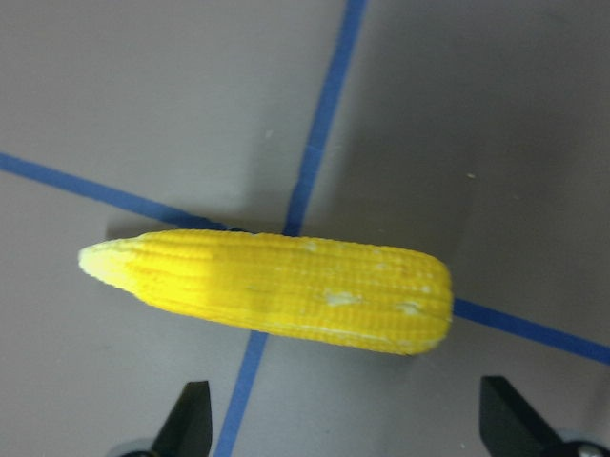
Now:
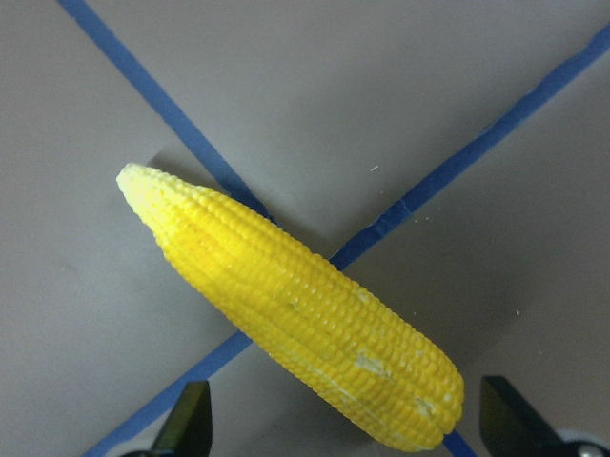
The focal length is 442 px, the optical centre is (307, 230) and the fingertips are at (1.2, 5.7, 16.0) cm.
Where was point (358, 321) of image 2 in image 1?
[313, 269]
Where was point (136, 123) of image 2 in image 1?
[78, 214]
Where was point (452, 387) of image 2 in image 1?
[428, 277]
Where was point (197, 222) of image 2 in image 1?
[146, 265]
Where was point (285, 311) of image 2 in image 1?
[247, 295]
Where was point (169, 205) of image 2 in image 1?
[121, 264]
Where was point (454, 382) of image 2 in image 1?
[429, 271]
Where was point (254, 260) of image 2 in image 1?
[202, 269]
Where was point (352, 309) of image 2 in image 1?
[302, 263]
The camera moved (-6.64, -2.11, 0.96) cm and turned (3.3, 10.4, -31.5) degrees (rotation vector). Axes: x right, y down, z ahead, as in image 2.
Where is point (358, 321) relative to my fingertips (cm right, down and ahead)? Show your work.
In image 1: (313, 269)
Lens distortion: small
Without the rotation = (313, 269) rotated by (-3.3, -10.4, 31.5) degrees = (207, 270)
Parallax in x = 207 − 358 = -151 px
Pixels from centre = 207 − 307 = -100 px
Depth = (focal length × move right − pixels from centre × move ahead) / parallax = (442 × (-6.64) − (-100) × 0.96) / (-151) = (-2934.88 − (-96)) / (-151) = -2838.88 / (-151) = 18.8 cm
Right of the camera = (x − centre x) × depth / focal length = (358 − 307) × 18.8 / 442 = 2.2 cm
Down from the camera = (y − centre y) × depth / focal length = (321 − 230) × 18.8 / 442 = 3.9 cm
Offset = (right, down, depth) − fingertips = (2.2, 3.9, 18.8) − (1.2, 5.7, 16.0) = (1.0, -1.8, 2.8) cm
Would closing now pinch that exact spot? no
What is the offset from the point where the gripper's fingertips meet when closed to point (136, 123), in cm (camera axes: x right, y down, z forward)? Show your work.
In image 1: (78, 214)
Lens distortion: small
Without the rotation = (78, 214) rotated by (-3.3, -10.4, 31.5) degrees = (13, 85)
Parallax in x = 13 − 136 = -123 px
Pixels from centre = 13 − 307 = -294 px
Depth = (focal length × move right − pixels from centre × move ahead) / parallax = (442 × (-6.64) − (-294) × 0.96) / (-123) = (-2934.88 − (-282.24)) / (-123) = -2652.64 / (-123) = 21.6 cm
Right of the camera = (x − centre x) × depth / focal length = (136 − 307) × 21.6 / 442 = -8.4 cm
Down from the camera = (y − centre y) × depth / focal length = (123 − 230) × 21.6 / 442 = -5.2 cm
Offset = (right, down, depth) − fingertips = (-8.4, -5.2, 21.6) − (1.2, 5.7, 16.0) = (-9.6, -10.9, 5.6) cm
Would closing now pinch that exact spot? no
